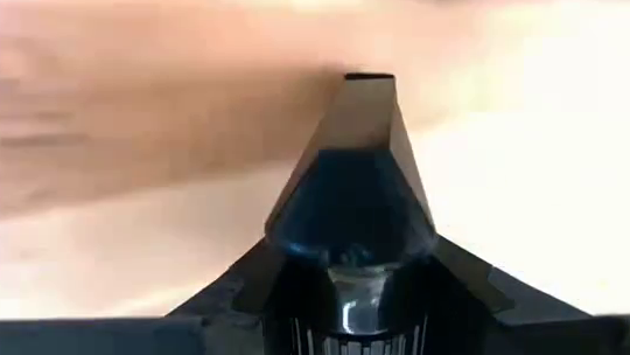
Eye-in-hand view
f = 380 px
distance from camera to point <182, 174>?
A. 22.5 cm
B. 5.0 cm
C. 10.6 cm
C.
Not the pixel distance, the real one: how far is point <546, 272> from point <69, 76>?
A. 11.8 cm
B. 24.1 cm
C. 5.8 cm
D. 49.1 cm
B.
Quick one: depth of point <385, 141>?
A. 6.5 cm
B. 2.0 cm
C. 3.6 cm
A.
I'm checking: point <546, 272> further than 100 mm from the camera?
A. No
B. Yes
B.
